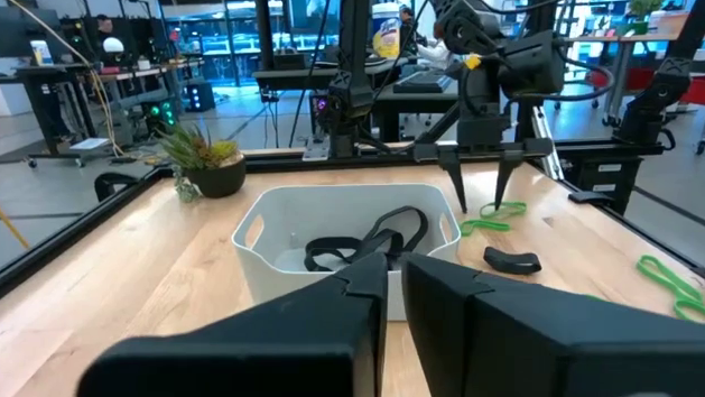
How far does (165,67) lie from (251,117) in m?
1.052

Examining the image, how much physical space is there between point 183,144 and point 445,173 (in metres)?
0.447

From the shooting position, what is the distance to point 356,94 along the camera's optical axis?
66.4 centimetres

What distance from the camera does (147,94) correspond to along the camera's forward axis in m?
3.840

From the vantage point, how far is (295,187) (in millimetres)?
411

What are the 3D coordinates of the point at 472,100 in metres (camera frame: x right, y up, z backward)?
(0.161, 0.132, -0.486)

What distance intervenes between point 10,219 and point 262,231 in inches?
118.27

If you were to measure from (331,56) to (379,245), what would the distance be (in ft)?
3.219

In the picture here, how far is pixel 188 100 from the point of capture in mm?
4146

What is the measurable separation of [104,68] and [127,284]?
403.6 centimetres

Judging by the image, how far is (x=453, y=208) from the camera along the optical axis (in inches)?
20.93

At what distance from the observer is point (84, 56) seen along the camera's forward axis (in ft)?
11.216

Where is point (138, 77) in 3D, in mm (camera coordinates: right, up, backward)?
(-2238, 1260, -3795)

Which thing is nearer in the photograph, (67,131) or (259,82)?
(259,82)

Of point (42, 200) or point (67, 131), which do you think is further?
point (67, 131)

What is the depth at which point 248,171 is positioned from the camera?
70.7cm

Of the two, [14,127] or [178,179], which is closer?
[178,179]

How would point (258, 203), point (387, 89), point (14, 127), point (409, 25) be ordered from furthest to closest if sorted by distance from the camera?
1. point (14, 127)
2. point (409, 25)
3. point (387, 89)
4. point (258, 203)

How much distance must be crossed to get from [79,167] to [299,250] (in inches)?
152.66

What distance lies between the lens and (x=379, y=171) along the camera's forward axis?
69.0cm

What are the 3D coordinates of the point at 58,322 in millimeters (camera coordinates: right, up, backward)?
(-277, -117, -340)

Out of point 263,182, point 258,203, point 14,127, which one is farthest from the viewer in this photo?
point 14,127

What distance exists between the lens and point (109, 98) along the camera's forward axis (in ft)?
11.868
